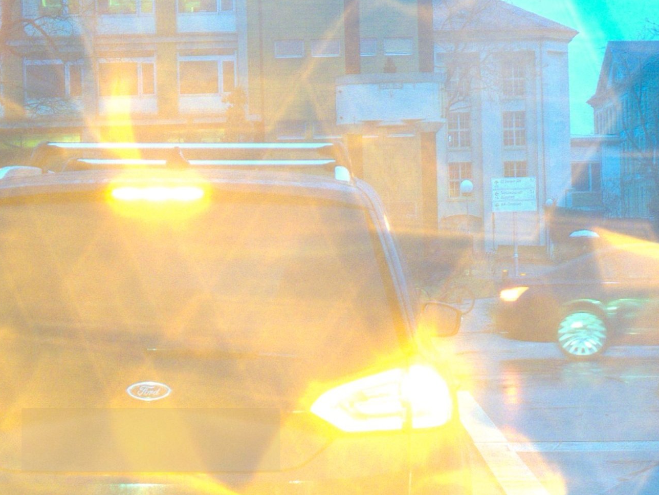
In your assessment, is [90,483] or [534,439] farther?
[534,439]

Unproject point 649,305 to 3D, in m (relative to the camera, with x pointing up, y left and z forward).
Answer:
(-0.42, -2.31, 12.61)

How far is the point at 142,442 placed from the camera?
474cm

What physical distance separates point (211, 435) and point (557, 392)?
8.14m

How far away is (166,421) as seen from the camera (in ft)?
15.6

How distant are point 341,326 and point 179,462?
57cm

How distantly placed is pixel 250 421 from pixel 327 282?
43cm

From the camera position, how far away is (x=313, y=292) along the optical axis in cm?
479

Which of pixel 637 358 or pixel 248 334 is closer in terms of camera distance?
pixel 248 334

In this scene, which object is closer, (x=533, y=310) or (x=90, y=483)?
(x=90, y=483)

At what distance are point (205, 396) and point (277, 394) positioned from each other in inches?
7.7

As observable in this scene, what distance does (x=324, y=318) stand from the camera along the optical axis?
4720 millimetres

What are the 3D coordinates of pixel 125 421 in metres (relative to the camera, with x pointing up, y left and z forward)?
(-0.47, 0.55, 4.73)

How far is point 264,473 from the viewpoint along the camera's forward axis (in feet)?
15.5

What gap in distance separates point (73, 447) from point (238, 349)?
0.52 m

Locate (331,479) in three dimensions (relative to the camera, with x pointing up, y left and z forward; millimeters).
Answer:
(-616, -5, 4684)

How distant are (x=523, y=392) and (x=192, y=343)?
26.5 ft

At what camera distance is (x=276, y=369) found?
477cm

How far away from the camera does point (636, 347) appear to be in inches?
495

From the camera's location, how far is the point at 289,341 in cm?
476

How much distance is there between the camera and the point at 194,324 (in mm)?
4767
